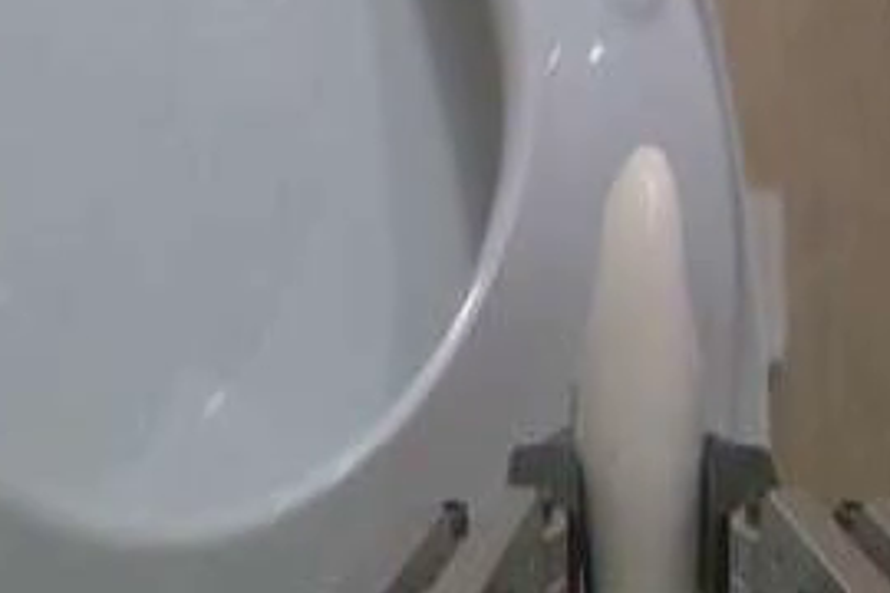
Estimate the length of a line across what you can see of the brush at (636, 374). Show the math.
Physical size ≈ 2.1 cm
Opposite edges: (583, 377), (701, 372)
Size in the image = √((701 − 583)² + (377 − 372)²) = 118 px
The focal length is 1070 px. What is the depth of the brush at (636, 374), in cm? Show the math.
Distance from the camera = focal length × physical size / size in the image = 1070 × 2.1 / 118 = 19.0 cm
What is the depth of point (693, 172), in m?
0.36
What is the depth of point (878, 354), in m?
0.66
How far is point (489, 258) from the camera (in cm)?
30.8
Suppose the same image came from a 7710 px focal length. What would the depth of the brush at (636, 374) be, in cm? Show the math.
Distance from the camera = focal length × physical size / size in the image = 7710 × 2.1 / 118 = 137.2 cm
